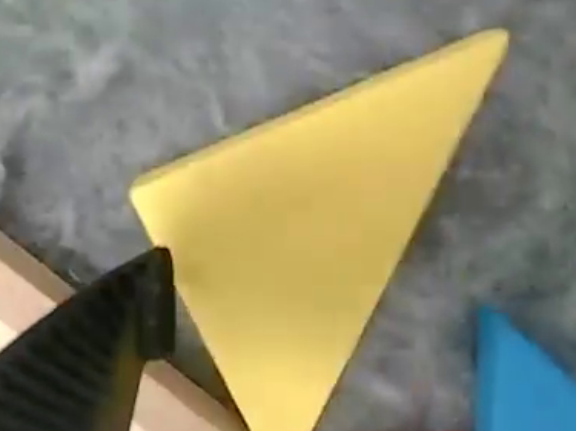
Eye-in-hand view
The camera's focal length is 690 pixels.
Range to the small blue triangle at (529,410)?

Approximately 5.7 in.

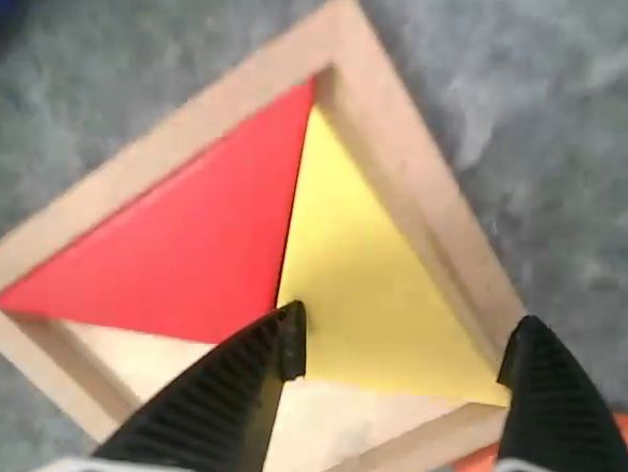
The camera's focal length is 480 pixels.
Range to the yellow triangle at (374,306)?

Approximately 5.0 in.

